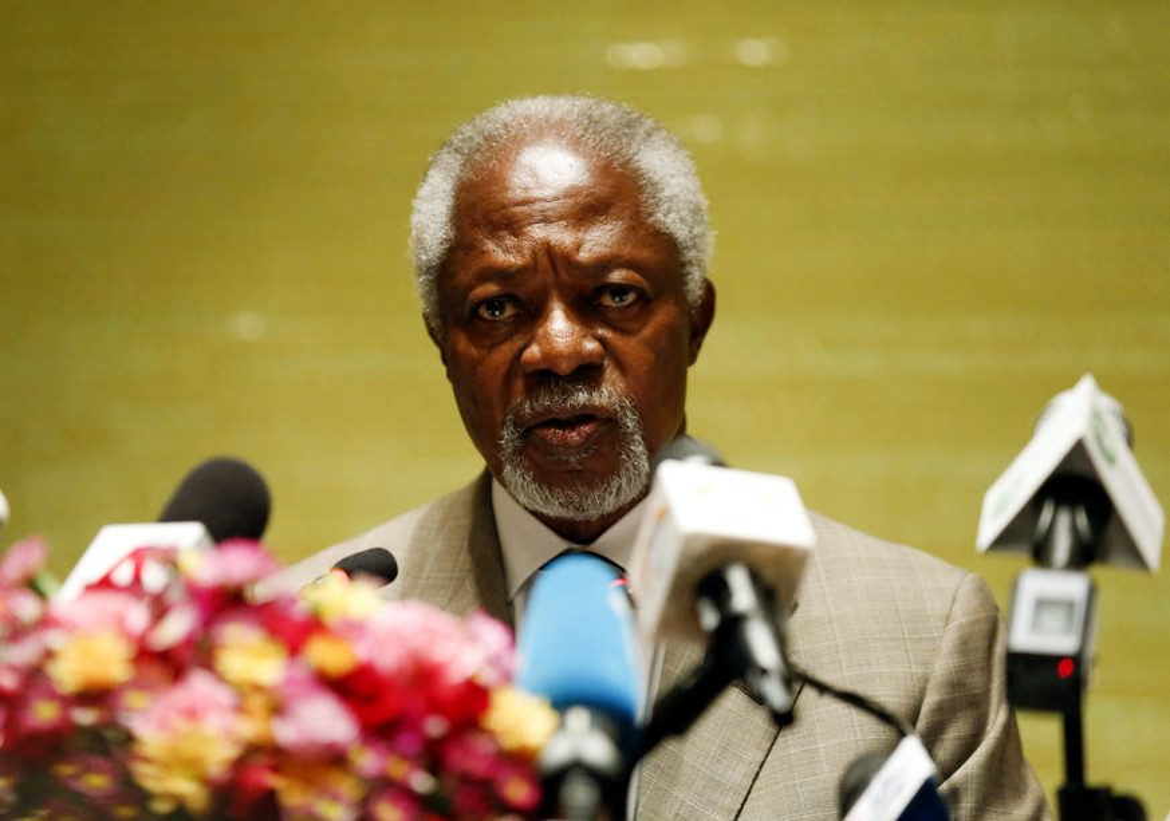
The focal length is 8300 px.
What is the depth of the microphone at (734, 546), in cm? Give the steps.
Edges: (681, 437), (783, 716)
Real size across the line of sight: about 13.7 cm
Size in the image = sqrt((783 - 681)^2 + (716 - 437)^2) = 297 px
Depth = focal length * real size / size in the image = 8300 * 13.7 / 297 = 382.9 cm
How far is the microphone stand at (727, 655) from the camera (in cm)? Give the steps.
Edges: (745, 566), (632, 764)
Real size across the line of sight: about 10.3 cm
Size in the image = sqrt((745 - 632)^2 + (764 - 566)^2) = 228 px
Depth = focal length * real size / size in the image = 8300 * 10.3 / 228 = 375.0 cm
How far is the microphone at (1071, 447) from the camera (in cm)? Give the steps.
Edges: (1098, 385), (1098, 560)
Real size across the line of sight: about 8.3 cm
Size in the image = 560 - 385 = 175 px
Depth = focal length * real size / size in the image = 8300 * 8.3 / 175 = 393.7 cm
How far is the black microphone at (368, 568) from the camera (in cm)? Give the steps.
Edges: (335, 563), (397, 576)
Real size across the line of sight: about 3.0 cm
Size in the image = sqrt((397 - 335)^2 + (576 - 563)^2) = 63 px
Depth = focal length * real size / size in the image = 8300 * 3.0 / 63 = 395.2 cm
